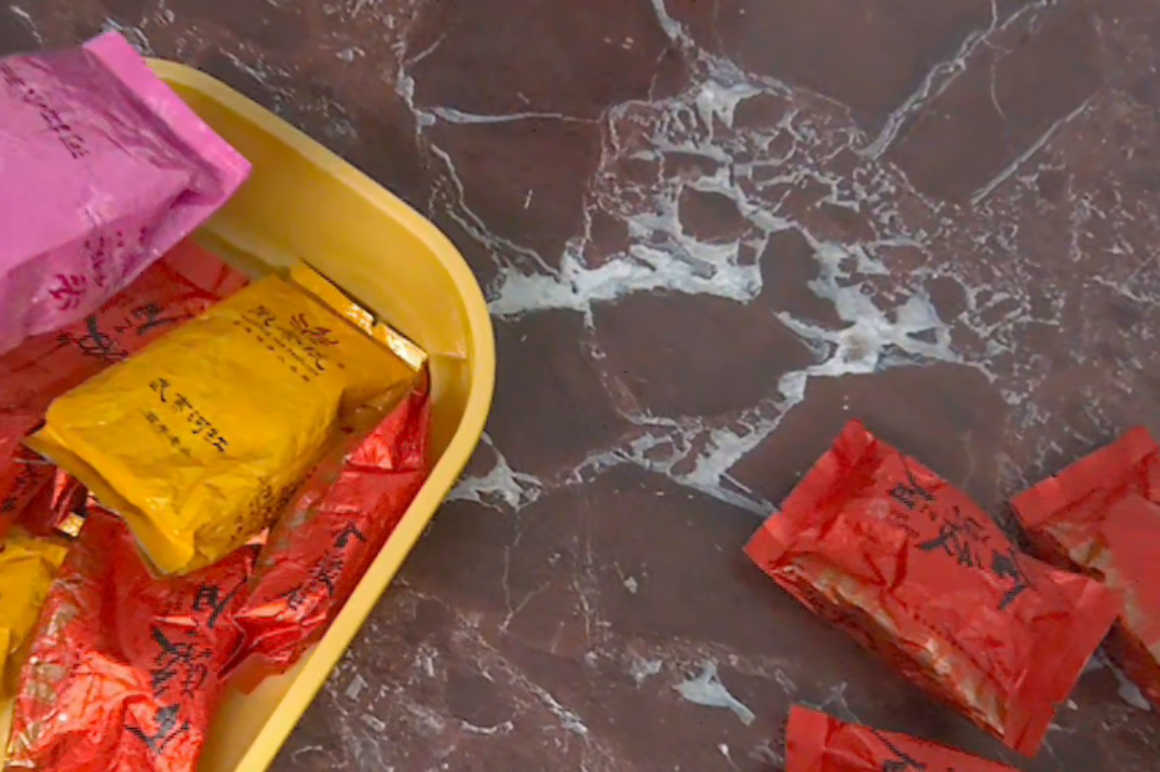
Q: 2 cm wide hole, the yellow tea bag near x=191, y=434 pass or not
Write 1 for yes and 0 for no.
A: 0
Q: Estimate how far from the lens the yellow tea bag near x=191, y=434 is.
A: 26.7 cm
